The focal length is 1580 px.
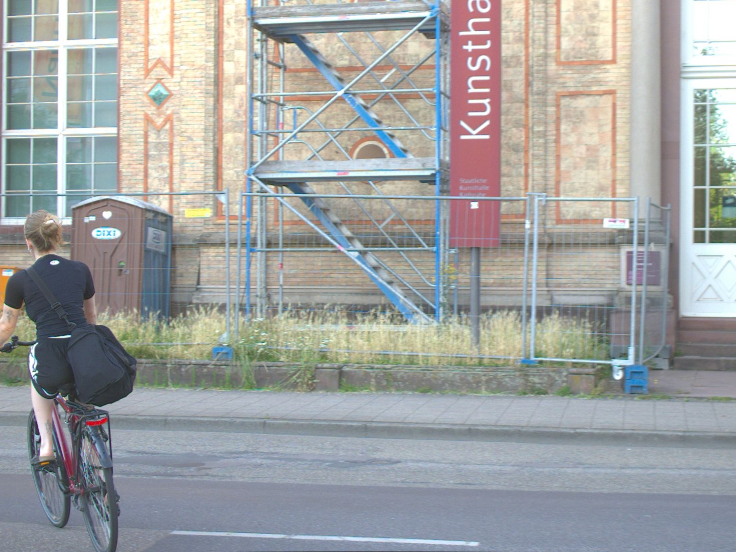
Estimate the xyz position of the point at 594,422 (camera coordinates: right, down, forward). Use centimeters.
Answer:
(221, 142, 1540)

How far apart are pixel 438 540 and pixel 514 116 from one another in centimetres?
1037

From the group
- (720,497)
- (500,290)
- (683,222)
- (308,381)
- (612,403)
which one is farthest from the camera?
(500,290)

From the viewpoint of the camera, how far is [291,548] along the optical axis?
8.51 m

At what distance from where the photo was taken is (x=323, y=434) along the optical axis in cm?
1526

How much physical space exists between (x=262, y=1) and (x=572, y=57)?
4556 millimetres

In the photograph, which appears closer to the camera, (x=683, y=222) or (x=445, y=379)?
(x=445, y=379)

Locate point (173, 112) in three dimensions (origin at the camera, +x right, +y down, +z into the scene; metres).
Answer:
(-2.97, -2.48, 24.07)

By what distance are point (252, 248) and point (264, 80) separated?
4708mm

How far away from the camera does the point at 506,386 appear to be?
57.7ft

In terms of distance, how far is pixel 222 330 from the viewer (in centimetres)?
1941

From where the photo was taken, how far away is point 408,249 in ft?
73.1

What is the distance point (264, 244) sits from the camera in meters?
22.7

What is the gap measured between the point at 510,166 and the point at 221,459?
9717 mm

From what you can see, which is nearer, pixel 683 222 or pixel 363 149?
pixel 683 222

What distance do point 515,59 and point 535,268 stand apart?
13.5ft

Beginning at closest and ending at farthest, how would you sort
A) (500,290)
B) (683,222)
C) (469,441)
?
(469,441) < (683,222) < (500,290)

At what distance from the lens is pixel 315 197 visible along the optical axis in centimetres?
1847

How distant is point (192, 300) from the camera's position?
77.9 feet

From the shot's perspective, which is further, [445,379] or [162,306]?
[162,306]

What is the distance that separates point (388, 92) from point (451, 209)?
1694 millimetres

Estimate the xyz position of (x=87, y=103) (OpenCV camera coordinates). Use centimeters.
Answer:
(-551, -336, 3094)

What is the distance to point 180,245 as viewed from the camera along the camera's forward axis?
23493mm
